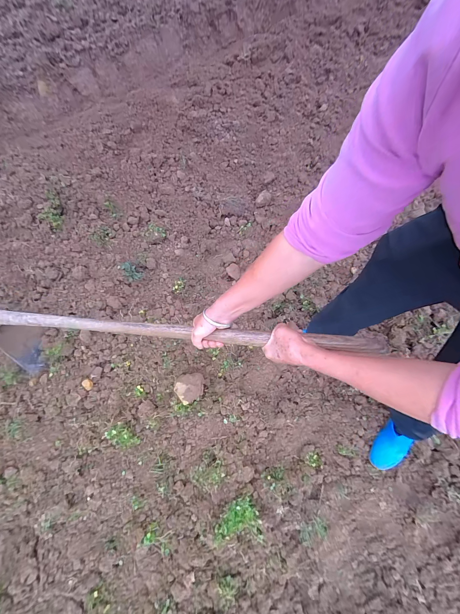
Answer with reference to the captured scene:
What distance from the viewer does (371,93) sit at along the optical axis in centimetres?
20.2

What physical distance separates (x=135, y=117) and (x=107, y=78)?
488 mm

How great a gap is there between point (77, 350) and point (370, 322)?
3.257 ft

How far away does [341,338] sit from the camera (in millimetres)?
395

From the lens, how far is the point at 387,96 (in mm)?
187

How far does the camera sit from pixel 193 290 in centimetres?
102.6

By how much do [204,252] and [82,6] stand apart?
173.7 cm

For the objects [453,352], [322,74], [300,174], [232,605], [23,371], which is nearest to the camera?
[453,352]

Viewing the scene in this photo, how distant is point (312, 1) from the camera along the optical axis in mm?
1770

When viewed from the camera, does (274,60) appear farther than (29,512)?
Yes

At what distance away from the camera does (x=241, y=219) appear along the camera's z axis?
112.7 centimetres

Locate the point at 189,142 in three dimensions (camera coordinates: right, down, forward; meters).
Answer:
(-0.199, -0.804, 1.213)

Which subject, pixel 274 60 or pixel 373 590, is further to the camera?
pixel 274 60

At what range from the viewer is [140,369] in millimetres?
943

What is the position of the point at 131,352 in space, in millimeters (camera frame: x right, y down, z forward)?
(-375, 174, 947)

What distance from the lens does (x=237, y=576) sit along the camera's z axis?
31.21 inches

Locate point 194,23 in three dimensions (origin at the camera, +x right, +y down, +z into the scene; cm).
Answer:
(-23.6, -187.0, 163.9)

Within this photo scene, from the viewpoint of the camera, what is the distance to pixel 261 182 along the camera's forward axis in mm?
1184

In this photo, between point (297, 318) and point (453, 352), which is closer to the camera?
point (453, 352)

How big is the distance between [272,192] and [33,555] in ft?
5.318

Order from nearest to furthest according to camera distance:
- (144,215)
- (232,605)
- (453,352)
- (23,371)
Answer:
(453,352) → (232,605) → (23,371) → (144,215)

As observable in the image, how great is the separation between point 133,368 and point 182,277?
0.405 metres

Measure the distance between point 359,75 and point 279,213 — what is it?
3.419 ft
